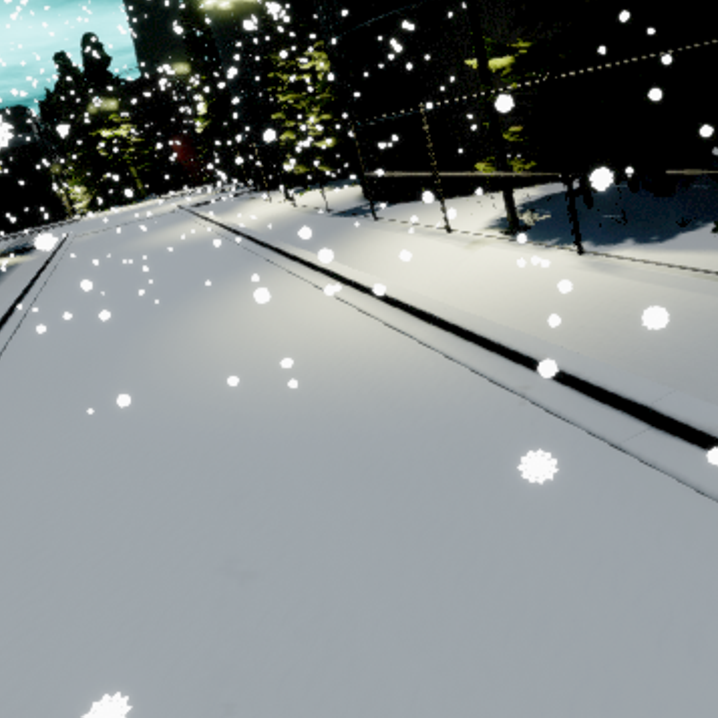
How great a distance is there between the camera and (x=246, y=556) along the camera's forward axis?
227 inches

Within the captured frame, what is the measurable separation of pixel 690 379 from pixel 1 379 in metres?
12.7

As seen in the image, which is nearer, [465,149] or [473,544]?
[473,544]

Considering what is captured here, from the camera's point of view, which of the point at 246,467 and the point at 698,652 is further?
the point at 246,467

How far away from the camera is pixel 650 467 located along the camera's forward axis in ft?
16.9

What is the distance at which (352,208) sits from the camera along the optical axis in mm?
24499

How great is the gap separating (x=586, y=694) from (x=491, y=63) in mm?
13161

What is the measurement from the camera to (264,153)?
41.3m

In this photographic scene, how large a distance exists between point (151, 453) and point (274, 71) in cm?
3102

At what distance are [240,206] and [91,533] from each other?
33970mm

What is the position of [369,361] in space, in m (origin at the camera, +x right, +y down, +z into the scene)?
(0.19, 0.00, 9.23)

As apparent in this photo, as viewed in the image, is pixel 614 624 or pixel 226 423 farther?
pixel 226 423

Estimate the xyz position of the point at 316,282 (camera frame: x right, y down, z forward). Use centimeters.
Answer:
(-86, -173, 1434)

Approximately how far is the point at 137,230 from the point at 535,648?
3877cm

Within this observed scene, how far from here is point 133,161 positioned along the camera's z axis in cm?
6805

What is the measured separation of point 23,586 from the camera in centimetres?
639

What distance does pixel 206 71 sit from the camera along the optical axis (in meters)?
48.4

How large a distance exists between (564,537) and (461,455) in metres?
1.61

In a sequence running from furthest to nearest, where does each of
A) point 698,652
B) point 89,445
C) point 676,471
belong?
point 89,445 > point 676,471 > point 698,652

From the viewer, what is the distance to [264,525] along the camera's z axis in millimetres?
6109

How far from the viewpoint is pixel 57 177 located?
236 feet

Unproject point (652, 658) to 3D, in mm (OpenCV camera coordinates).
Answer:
(1674, 1680, 3640)

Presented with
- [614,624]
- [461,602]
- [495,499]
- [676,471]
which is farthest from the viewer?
[495,499]
